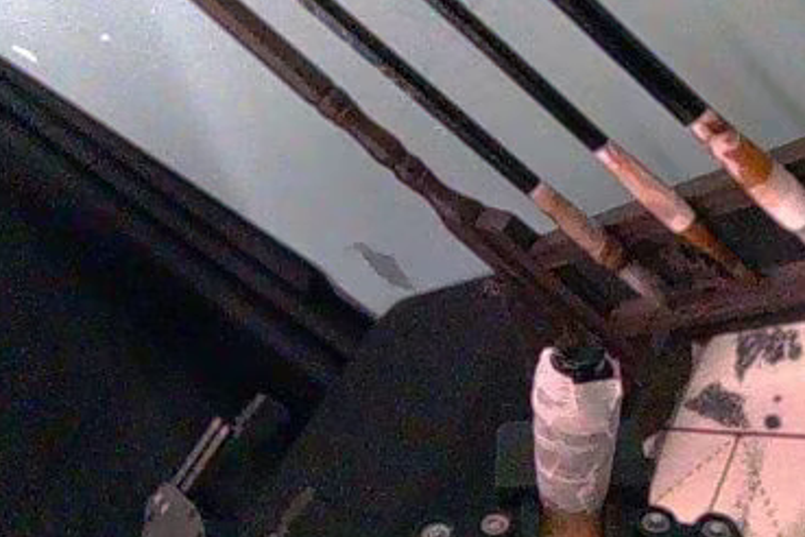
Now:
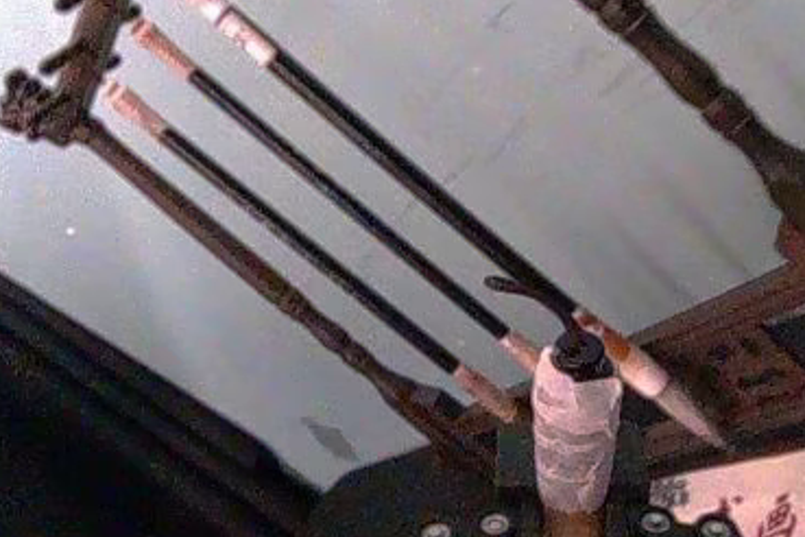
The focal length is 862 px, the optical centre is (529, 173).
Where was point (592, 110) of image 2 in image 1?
out of view
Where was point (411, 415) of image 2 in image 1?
[473, 242]
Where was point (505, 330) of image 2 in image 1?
[602, 140]
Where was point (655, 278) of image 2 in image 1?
[768, 95]
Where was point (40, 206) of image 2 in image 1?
[70, 9]
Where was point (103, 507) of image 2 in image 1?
[157, 323]
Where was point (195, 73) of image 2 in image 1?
out of view
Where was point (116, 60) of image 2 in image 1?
out of view
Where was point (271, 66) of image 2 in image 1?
out of view
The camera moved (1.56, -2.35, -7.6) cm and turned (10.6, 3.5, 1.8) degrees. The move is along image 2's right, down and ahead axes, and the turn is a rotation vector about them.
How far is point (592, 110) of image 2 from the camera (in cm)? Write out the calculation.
Same point in image 1: out of view, so can't triangulate
Estimated depth ≈ 41.9 cm
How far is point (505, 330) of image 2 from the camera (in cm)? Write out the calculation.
Same point in image 1: (602, 140)
Lens distortion: small
Without the rotation = (602, 140) rotated by (-10.6, -3.5, -1.8) degrees = (551, 299)
Disparity in x = 551 - 505 = 46 px
Pixels from centre = 551 - 529 = 22 px
Depth = (focal length × move right - pixels from centre × move ahead) / disparity = (862 × 1.56 - 22 × (-7.6)) / 46 = (1344.72 - (-167.2)) / 46 = 1511.92 / 46 = 32.9 cm
